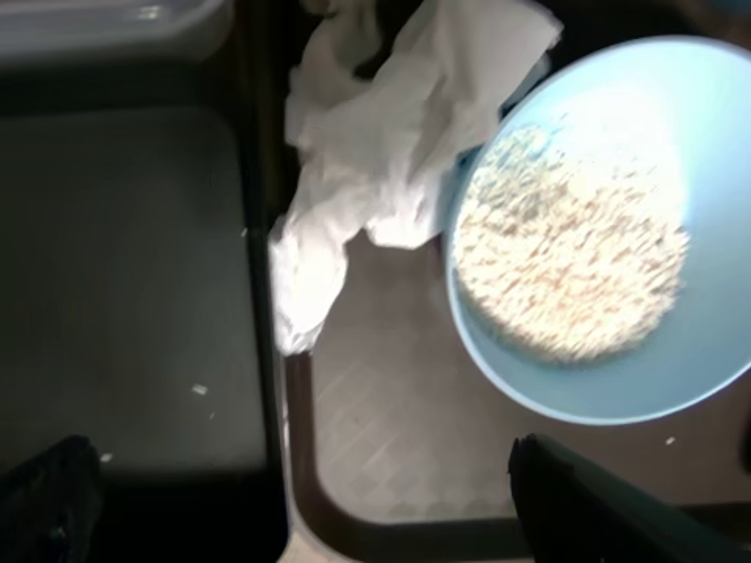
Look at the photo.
forward fingertip travel left to the light blue cup: 0.09 m
L/R of the light blue cup w.r.t. gripper: right
vertical end effector jog to the light blue cup in wrist frame: 0.06 m up
